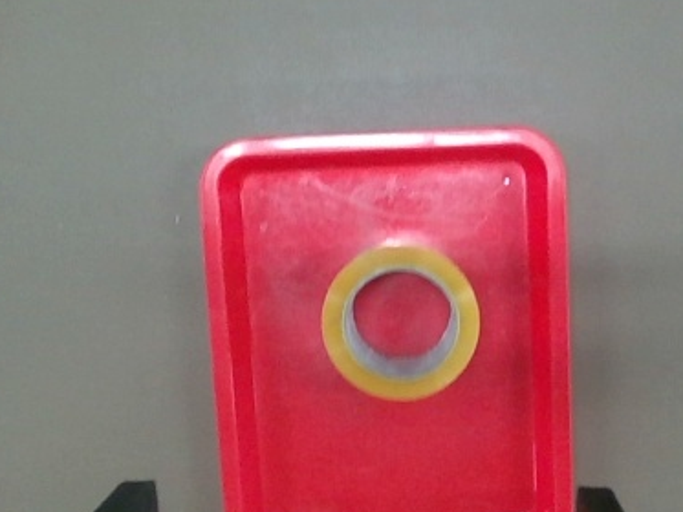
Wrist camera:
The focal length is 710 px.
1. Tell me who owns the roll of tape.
Can't tell from the photo
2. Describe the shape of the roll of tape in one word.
Ring
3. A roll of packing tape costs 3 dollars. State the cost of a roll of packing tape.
3 dollars
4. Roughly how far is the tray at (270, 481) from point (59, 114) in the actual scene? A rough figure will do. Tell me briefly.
Estimated: 33 centimetres.
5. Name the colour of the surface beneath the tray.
Grey
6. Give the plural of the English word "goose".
Geese
